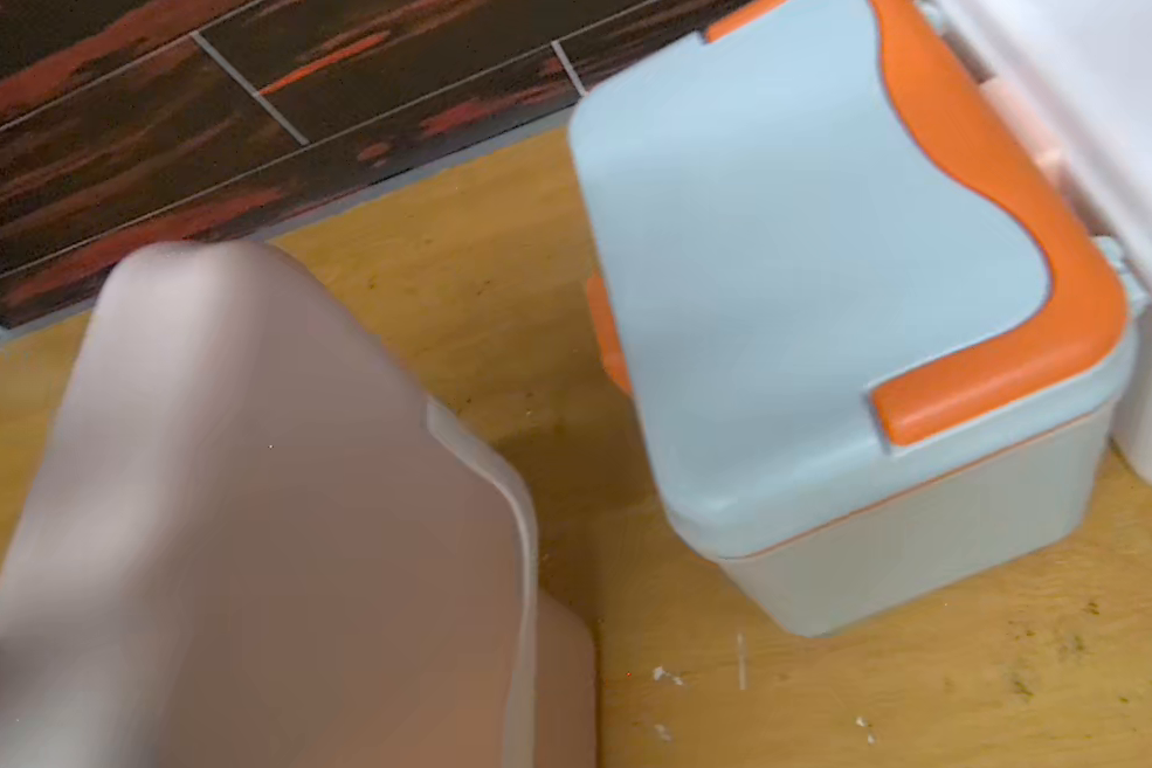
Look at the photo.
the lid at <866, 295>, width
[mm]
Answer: 142 millimetres
